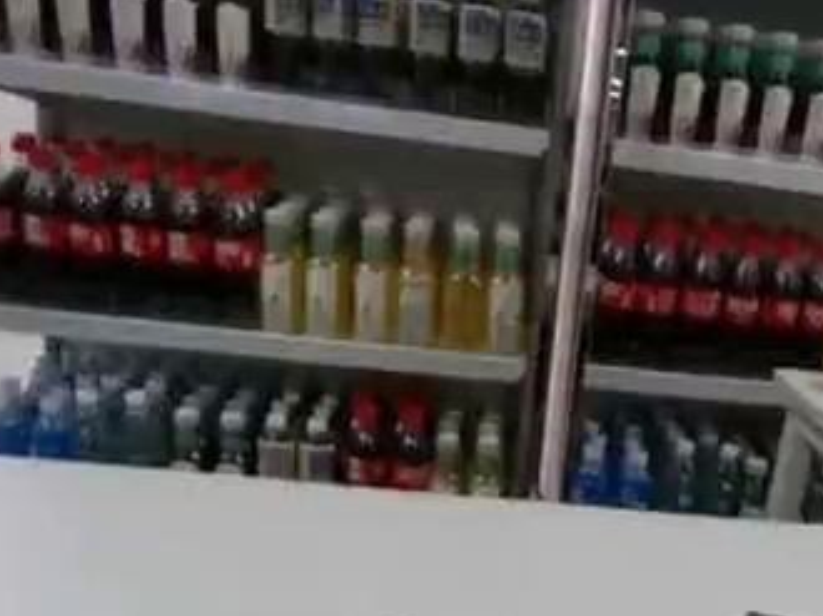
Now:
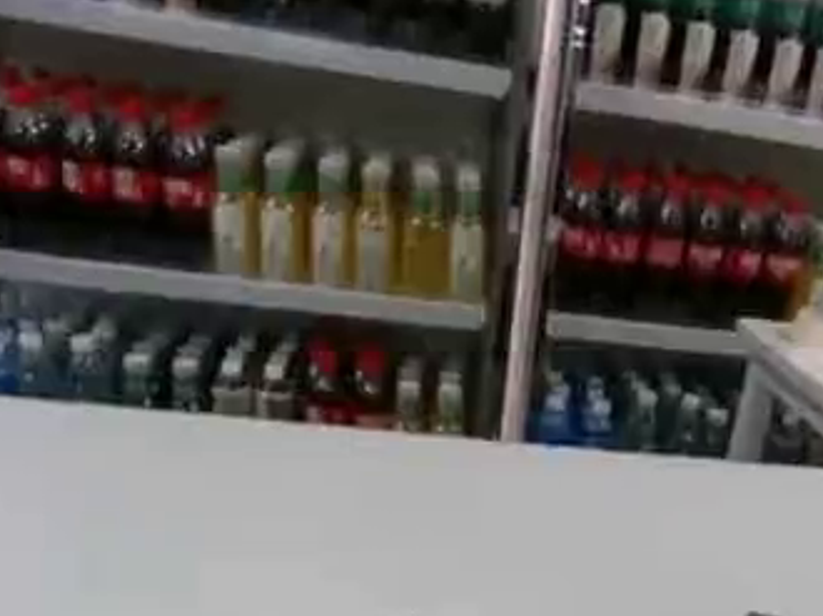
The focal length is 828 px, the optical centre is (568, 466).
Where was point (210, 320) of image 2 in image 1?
[257, 375]
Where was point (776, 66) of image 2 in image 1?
[811, 120]
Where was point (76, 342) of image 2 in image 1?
[129, 397]
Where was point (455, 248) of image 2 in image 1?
[493, 302]
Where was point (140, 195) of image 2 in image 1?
[193, 257]
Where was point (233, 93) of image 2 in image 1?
[282, 159]
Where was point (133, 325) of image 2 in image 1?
[183, 380]
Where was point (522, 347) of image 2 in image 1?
[559, 400]
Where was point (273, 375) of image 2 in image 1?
[316, 427]
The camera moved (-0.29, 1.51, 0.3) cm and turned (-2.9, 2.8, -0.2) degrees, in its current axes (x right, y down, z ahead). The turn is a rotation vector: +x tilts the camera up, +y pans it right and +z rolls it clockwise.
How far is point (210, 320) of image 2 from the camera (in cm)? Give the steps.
In image 1: (257, 375)
Lens distortion: small
Without the rotation = (257, 375) rotated by (2.9, -2.8, 0.2) degrees = (208, 329)
Shift in y = 329 − 320 = 9 px, too small to triangulate
Depth by eye ≈ 152.5 cm
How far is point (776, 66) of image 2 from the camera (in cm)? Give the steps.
In image 1: (811, 120)
Lens distortion: small
Without the rotation = (811, 120) rotated by (2.9, -2.8, 0.2) degrees = (774, 75)
Shift in y = 75 − 66 = 9 px, too small to triangulate
Depth by eye ≈ 131.9 cm
